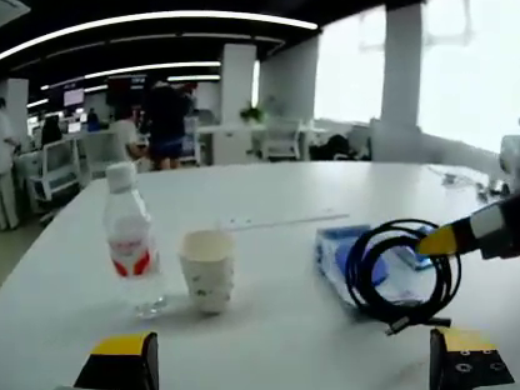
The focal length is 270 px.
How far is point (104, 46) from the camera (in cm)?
342.3
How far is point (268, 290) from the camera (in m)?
0.341
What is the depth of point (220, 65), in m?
4.857
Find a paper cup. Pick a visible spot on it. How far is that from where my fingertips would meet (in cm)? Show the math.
Where the fingertips would meet: at (281, 323), depth ≈ 12.4 cm
Paper cup: at (206, 269), depth ≈ 25.8 cm
Ahead = object depth - fingertip depth = 25.8 - 12.4 = 13.4 cm
Right of the fingertips ≈ -7.8 cm
Down from the fingertips ≈ -0.1 cm
Total distance = sqrt(ahead^2 + right^2 + down^2) = sqrt(13.4^2 + (-7.8)^2 + (-0.1)^2) = 15.5 cm
